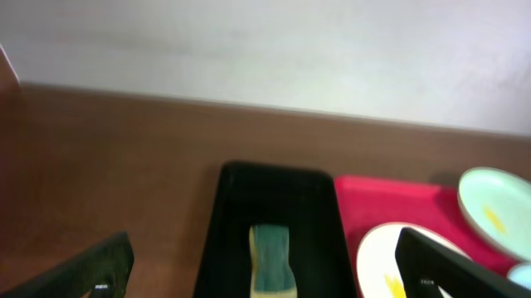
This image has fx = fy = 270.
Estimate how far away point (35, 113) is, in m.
0.55
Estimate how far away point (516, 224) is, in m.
0.46
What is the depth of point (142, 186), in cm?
44.3
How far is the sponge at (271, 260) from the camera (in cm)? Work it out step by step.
True span: about 4.7 cm
Opposite edges: (251, 261), (288, 260)
Span in the image = sqrt((288 - 251)^2 + (261 - 260)^2) = 37 px
Depth = focal length * true span / span in the image = 270 * 4.7 / 37 = 34.3 cm
